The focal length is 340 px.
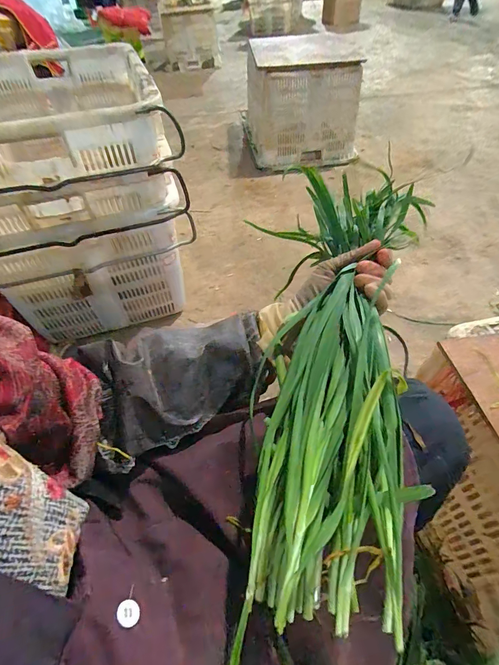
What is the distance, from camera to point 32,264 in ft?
2.347

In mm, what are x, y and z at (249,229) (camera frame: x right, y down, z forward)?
(-3, -371, 1220)

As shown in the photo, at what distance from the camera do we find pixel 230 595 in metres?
0.269

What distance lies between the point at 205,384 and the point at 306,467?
0.132m

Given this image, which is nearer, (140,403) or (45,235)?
(140,403)

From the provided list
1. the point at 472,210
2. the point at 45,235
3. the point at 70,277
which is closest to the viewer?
the point at 45,235

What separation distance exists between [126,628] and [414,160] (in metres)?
1.750

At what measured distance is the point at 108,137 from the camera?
1.910 ft

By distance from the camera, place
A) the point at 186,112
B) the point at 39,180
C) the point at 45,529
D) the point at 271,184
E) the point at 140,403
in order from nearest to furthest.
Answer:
the point at 45,529
the point at 140,403
the point at 39,180
the point at 271,184
the point at 186,112

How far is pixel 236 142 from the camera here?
5.290 feet

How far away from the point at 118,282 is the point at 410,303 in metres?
0.802

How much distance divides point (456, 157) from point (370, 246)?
160.2cm

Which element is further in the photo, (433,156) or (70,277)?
(433,156)

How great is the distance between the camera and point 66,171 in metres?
0.599

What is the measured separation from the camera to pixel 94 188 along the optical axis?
2.059 ft

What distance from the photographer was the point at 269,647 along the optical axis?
0.902 feet

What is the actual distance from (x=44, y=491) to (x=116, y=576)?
13.2 centimetres

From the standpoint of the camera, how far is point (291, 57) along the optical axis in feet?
4.623

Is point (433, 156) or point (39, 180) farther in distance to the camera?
point (433, 156)

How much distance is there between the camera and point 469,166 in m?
1.483

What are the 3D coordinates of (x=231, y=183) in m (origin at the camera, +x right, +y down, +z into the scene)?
(-0.081, -0.656, 1.486)

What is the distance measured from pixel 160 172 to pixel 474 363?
606mm

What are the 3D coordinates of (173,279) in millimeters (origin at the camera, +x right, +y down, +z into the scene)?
(-193, -134, 863)
